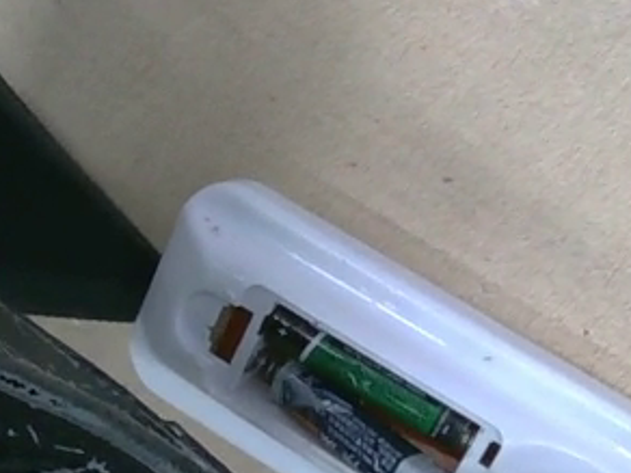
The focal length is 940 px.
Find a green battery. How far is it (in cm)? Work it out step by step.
Location: (379, 394)
Edges: (264, 324), (468, 446)
Size in pixels = sqrt((468 - 264)^2 + (446 - 324)^2) = 238 px
Actual size: about 4.5 cm
Depth = focal length * actual size / size in pixels = 940 * 4.5 / 238 = 17.8 cm
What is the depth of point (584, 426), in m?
0.17
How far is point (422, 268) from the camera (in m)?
0.19
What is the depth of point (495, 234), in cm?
18.5
